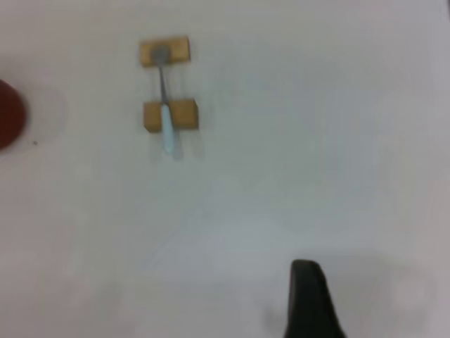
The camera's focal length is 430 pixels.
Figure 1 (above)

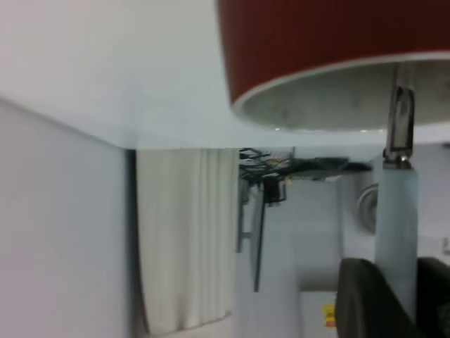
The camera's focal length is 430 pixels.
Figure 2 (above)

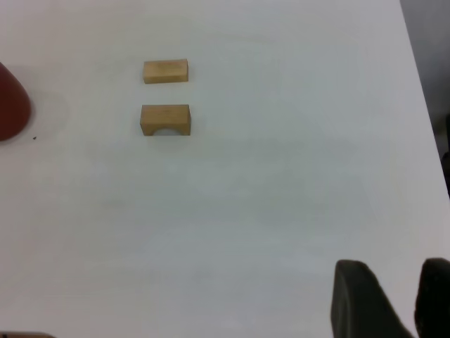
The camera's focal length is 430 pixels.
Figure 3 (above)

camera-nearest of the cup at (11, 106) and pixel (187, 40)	cup at (11, 106)
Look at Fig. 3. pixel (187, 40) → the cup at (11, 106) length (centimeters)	25.6
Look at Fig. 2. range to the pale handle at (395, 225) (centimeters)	11.4
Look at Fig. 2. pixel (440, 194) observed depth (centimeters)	312.4
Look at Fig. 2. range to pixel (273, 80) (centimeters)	9.7
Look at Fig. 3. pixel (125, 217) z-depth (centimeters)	49.9
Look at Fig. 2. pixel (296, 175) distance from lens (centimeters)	223.3
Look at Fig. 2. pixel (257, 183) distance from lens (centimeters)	270.2
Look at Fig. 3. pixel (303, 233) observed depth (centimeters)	48.4
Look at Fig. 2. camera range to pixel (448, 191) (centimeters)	312.8
